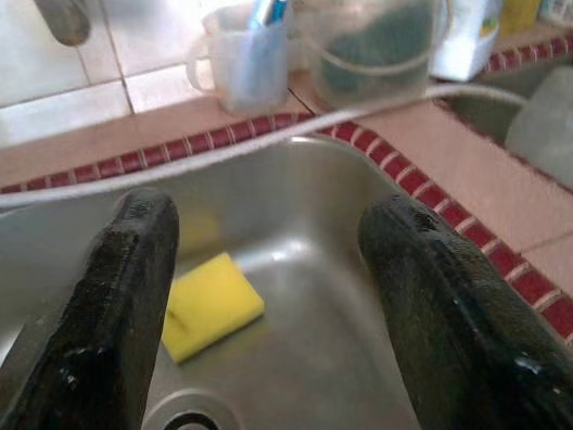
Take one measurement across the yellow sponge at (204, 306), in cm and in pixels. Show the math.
Actual span: about 6.8 cm
Edges: (185, 274), (222, 338)
Apparent span = sqrt((222 - 185)^2 + (338 - 274)^2) = 74 px
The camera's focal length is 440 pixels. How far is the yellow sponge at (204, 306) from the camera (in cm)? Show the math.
Depth = focal length * actual span / apparent span = 440 * 6.8 / 74 = 40.4 cm
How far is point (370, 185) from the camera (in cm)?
34.0
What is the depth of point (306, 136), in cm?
36.9
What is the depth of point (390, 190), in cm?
32.0
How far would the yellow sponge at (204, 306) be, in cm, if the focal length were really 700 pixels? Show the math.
Depth = focal length * actual span / apparent span = 700 * 6.8 / 74 = 64.3 cm
